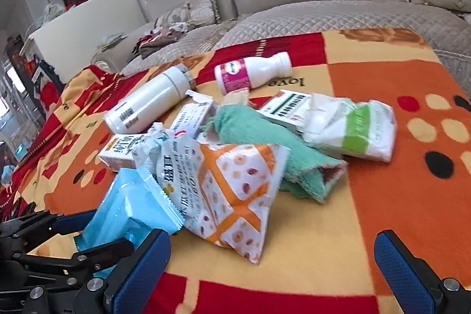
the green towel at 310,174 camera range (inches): 7.0
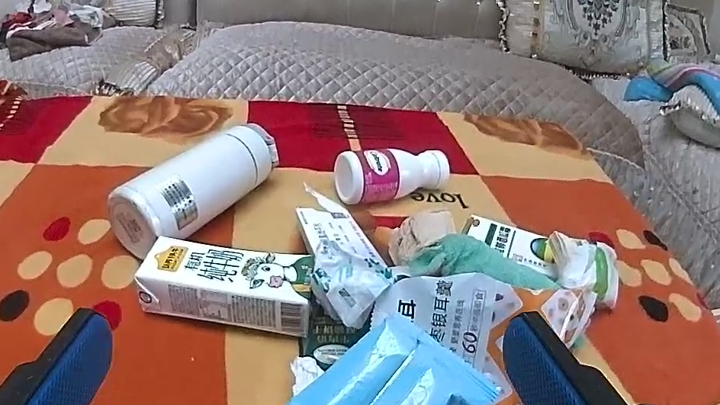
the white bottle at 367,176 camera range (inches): 16.4
